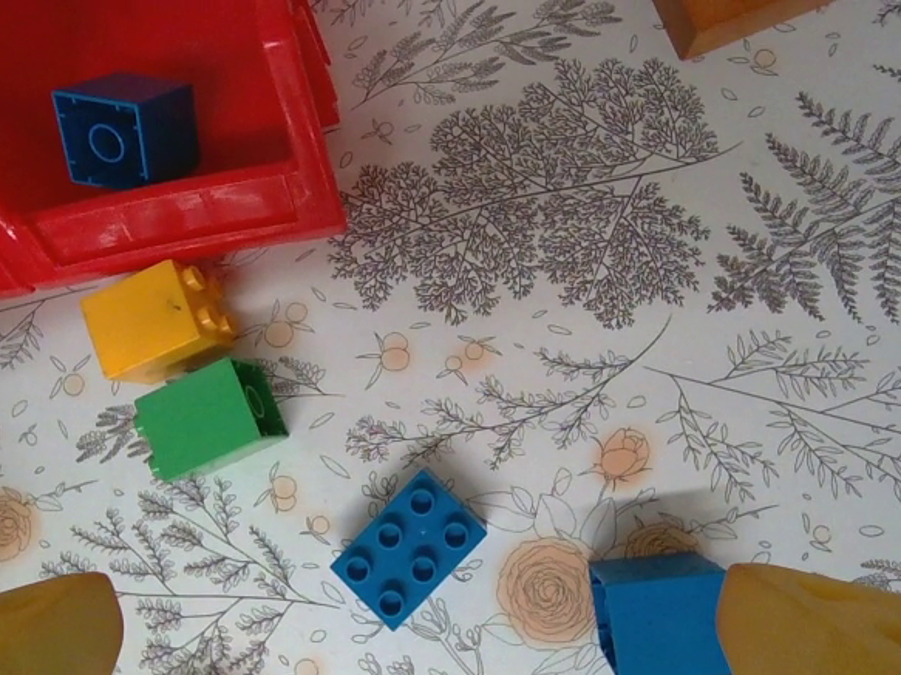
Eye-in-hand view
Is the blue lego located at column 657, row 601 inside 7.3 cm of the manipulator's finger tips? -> no
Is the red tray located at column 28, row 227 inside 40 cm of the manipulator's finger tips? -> yes
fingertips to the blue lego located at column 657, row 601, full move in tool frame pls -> 7.6 cm right, 7.3 cm down, 6.9 cm forward
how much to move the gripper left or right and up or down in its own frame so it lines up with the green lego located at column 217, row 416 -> 6.8 cm left, 3.0 cm down
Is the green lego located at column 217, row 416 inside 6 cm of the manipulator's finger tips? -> no
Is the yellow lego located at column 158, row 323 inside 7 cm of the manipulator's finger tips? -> no
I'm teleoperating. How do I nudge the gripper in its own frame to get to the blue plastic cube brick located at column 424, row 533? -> 0.4 cm right, 6.8 cm down, 9.6 cm forward
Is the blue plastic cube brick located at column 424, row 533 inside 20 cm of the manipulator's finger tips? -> yes
